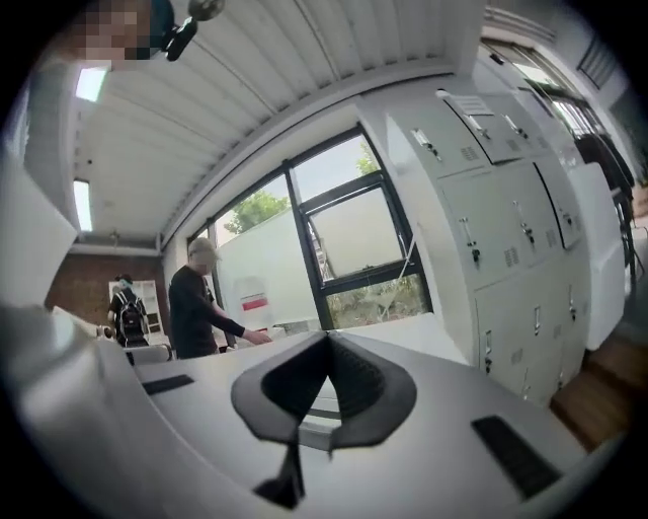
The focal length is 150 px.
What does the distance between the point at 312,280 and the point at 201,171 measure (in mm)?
2151

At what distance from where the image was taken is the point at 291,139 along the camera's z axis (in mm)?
1355

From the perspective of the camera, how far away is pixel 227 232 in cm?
207.6

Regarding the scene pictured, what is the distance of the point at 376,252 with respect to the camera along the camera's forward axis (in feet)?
4.750

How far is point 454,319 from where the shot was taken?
60.8 centimetres

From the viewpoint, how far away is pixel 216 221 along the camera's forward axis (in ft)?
7.206

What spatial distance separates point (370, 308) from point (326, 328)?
0.450 metres

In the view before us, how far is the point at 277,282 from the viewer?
166.3 centimetres

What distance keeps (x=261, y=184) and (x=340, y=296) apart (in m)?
1.687

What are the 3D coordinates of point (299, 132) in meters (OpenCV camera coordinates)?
(-0.288, -1.278, 1.291)

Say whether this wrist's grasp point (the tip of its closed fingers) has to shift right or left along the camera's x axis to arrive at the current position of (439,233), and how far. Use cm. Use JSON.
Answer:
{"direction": "right", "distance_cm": 50.9}

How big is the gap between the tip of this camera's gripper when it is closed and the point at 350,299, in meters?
1.356

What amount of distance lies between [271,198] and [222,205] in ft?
3.186

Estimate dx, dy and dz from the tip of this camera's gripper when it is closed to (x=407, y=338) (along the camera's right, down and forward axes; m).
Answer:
(0.178, 0.119, 0.178)

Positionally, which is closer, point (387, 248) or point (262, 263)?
point (387, 248)

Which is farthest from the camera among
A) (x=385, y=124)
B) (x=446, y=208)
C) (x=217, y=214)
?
(x=217, y=214)

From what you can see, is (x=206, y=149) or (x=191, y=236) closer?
(x=206, y=149)

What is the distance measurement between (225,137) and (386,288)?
2.387 m

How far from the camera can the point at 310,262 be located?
4.699 feet

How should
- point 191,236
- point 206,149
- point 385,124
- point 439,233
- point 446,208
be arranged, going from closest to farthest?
1. point 446,208
2. point 439,233
3. point 385,124
4. point 206,149
5. point 191,236

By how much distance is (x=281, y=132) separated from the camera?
1330mm

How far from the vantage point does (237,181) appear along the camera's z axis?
169.3cm

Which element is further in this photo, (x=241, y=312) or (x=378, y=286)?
(x=378, y=286)

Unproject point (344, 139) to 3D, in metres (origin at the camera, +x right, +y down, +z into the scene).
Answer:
(0.189, -1.295, 1.427)

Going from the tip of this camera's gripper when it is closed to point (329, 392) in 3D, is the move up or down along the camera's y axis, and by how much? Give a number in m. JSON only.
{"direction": "down", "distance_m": 0.167}

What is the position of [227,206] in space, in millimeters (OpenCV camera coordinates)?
(-1547, -796, 2058)

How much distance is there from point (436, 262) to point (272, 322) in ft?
4.073
